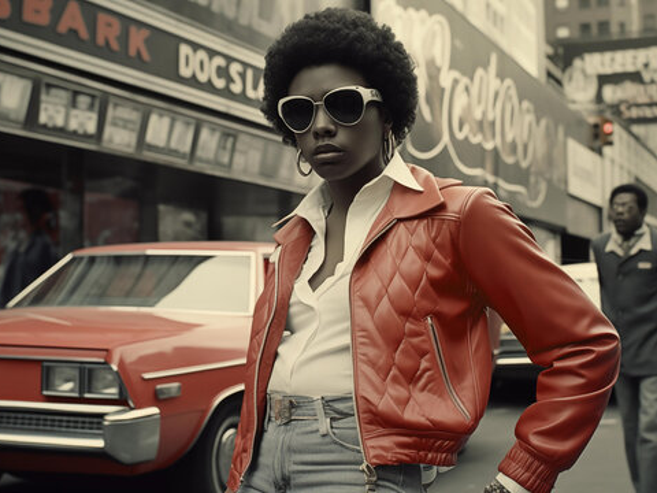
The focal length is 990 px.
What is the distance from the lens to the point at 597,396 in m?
1.78

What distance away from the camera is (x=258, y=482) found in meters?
2.04

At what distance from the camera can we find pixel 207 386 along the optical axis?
17.1ft

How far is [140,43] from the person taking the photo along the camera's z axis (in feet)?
37.5

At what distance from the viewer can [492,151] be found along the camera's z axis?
24.0 m

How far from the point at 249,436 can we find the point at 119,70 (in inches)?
377

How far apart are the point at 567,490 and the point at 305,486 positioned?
15.0 feet

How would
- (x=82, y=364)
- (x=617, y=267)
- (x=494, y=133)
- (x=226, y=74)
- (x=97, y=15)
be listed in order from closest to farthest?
(x=82, y=364) < (x=617, y=267) < (x=97, y=15) < (x=226, y=74) < (x=494, y=133)

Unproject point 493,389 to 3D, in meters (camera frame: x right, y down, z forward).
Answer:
(1.94, 1.69, 11.61)

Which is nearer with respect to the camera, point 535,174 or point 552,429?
point 552,429

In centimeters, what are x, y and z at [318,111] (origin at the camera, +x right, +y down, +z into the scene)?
(-2, -28, 204)

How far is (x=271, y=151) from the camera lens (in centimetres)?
1447

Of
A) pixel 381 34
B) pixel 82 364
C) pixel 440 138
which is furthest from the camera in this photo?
pixel 440 138

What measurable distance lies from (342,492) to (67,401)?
3117mm

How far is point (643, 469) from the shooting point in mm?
5117

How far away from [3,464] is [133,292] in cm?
155

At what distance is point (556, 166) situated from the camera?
97.7ft

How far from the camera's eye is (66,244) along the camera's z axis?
12.9m

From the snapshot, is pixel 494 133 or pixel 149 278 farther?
pixel 494 133

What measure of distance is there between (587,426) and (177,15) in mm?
11100

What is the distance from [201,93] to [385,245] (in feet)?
36.0

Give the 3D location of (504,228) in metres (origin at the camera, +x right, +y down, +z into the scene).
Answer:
(0.33, -0.03, 1.85)

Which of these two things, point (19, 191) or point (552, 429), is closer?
point (552, 429)
